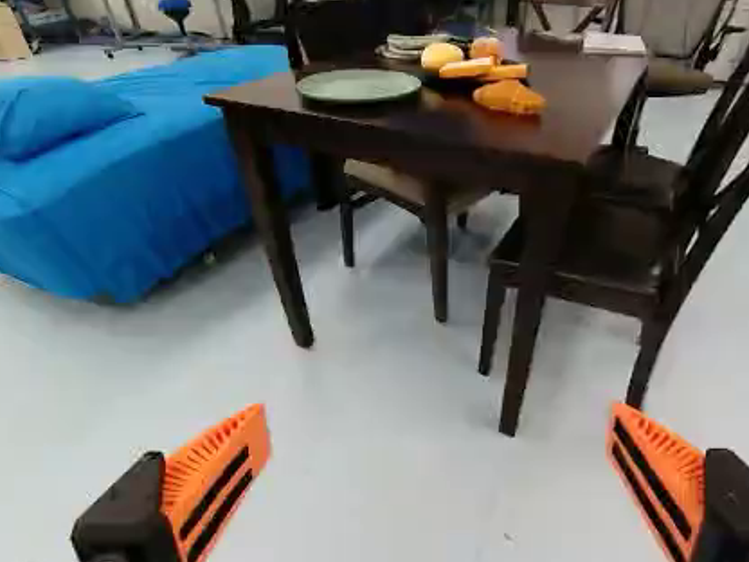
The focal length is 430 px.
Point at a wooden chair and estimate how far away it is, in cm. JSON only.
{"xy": [609, 265], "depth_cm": 97.5}
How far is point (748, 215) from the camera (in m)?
2.02
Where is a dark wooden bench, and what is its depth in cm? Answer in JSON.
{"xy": [398, 134], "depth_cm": 70.6}
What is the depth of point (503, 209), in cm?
204.5
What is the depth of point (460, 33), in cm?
145.5
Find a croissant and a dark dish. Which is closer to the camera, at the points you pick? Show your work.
Croissant: pixel (510, 96), depth ≈ 76.0 cm
Dark dish: pixel (451, 85), depth ≈ 92.0 cm
Depths: 76.0 < 92.0
Closer to the camera: croissant
